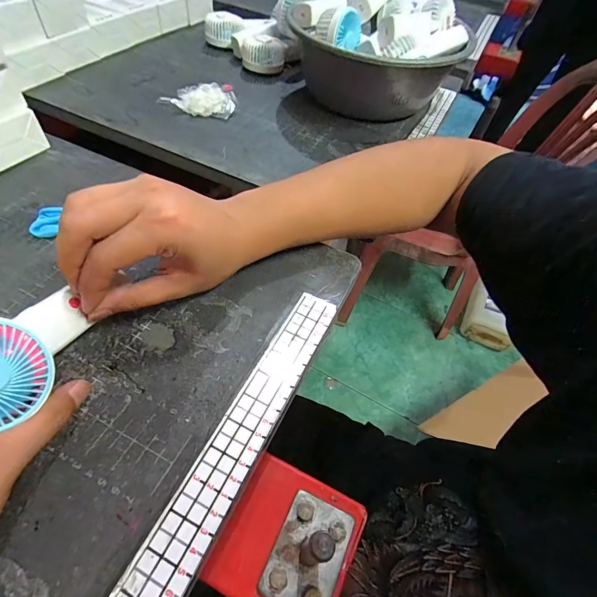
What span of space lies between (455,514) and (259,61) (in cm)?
63.0

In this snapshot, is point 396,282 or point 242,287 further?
point 396,282

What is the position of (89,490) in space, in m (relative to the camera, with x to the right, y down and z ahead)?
(-0.122, 0.112, 0.197)

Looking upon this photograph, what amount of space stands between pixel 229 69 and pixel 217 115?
0.143m

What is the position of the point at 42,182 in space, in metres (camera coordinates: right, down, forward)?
(-0.263, -0.118, 0.360)

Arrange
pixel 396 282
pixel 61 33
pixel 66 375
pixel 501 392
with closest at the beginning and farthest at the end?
1. pixel 66 375
2. pixel 61 33
3. pixel 501 392
4. pixel 396 282

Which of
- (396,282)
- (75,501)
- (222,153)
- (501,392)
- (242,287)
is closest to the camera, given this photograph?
(75,501)

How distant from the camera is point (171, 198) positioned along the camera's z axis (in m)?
0.218

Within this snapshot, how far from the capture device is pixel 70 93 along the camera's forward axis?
0.463 m

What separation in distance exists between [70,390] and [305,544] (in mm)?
175

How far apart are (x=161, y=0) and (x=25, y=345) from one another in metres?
0.658

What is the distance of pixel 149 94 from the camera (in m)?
0.488

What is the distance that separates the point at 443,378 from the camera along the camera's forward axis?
3.823 ft

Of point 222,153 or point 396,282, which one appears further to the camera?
point 396,282

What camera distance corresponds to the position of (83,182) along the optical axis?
363mm

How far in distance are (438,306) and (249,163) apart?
1.147 meters

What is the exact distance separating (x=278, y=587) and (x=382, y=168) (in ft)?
0.990

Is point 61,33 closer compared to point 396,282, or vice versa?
point 61,33

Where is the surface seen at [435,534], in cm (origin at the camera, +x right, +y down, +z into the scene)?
(12.2, 21.2, 30.4)

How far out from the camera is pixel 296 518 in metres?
0.214

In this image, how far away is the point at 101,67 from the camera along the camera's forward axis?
52.2cm

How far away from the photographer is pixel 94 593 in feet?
0.552

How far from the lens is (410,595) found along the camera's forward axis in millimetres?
267
